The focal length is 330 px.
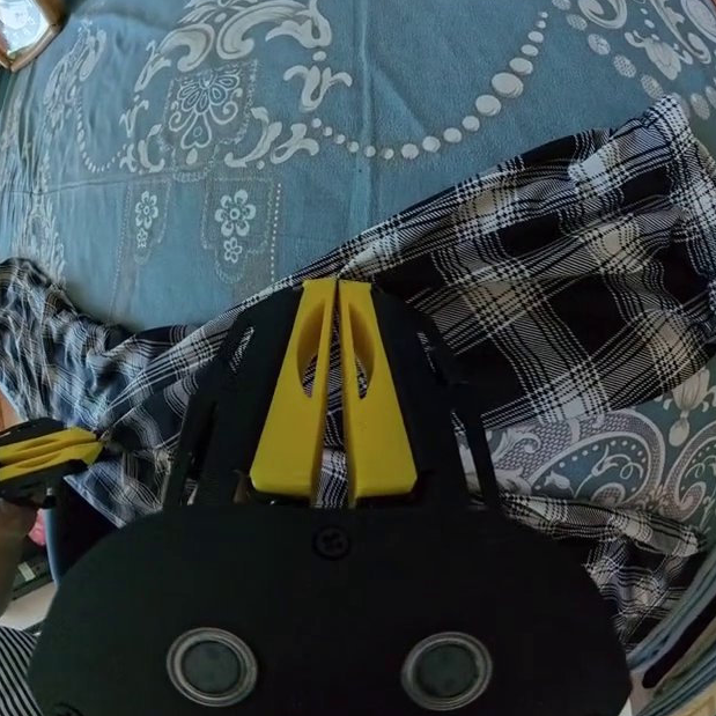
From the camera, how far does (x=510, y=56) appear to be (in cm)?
15.6

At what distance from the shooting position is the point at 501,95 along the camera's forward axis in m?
0.167

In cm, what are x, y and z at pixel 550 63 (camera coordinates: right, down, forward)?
(14.7, -20.2, 14.9)

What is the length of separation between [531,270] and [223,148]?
26.8cm

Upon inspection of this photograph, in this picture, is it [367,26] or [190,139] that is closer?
[367,26]

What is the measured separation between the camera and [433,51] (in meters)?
0.171

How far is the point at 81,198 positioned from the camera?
31.1cm

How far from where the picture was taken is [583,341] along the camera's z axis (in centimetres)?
18.0

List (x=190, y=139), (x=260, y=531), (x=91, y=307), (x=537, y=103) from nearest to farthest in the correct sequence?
(x=260, y=531) < (x=537, y=103) < (x=190, y=139) < (x=91, y=307)

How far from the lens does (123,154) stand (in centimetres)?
27.5

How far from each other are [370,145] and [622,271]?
0.624ft

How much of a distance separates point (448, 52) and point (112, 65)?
1.573 ft

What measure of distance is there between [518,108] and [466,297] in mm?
140

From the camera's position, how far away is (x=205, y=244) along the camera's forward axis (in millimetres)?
257

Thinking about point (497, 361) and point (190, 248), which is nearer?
point (497, 361)

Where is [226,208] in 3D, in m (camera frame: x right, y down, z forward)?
(-0.113, -0.125, 0.245)

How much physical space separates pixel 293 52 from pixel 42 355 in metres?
0.556

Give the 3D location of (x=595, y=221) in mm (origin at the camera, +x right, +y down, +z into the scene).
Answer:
(146, -75, 158)

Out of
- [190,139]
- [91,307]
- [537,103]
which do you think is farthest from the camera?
[91,307]

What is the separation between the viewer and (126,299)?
0.987 feet

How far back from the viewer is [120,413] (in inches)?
12.01

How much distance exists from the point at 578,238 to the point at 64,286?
0.591 metres

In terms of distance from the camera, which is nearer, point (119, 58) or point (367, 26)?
point (367, 26)
